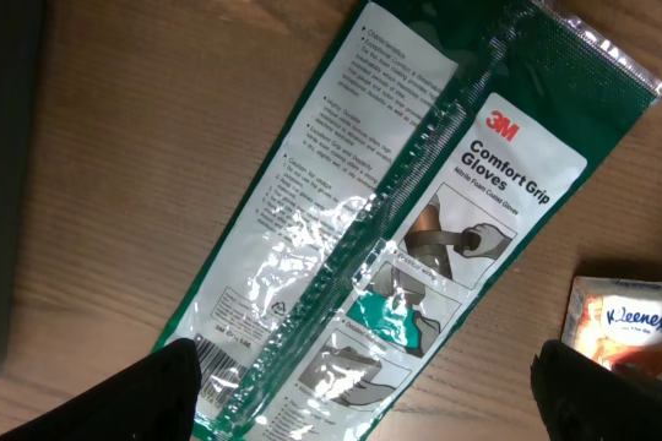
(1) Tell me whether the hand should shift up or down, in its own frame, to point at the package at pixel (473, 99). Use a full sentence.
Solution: In gripper coordinates, the vertical direction toward the package at pixel (473, 99) is up.
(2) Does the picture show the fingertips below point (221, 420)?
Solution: No.
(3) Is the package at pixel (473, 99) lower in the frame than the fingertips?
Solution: No.
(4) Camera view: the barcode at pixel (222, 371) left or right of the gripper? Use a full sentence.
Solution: Relative to the end effector, the barcode at pixel (222, 371) falls on the left.
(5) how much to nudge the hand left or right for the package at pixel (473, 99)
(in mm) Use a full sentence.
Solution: Laterally, the package at pixel (473, 99) lies away from the gripper tips by 50 mm to the right.
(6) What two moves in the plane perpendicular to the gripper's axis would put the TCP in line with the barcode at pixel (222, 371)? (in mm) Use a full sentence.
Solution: Aligning the claw with the barcode at pixel (222, 371) in the gripper's frame takes 79 mm to the left and 103 mm down.
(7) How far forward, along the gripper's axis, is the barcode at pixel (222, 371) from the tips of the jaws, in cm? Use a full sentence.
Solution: Counting only the direction the gripper points, the barcode at pixel (222, 371) is ahead of the jaw tips by 9 cm.
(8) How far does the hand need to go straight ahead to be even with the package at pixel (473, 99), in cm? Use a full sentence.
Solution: The forward offset of the package at pixel (473, 99) from the gripper's fingertips along the tool axis is 11 cm.
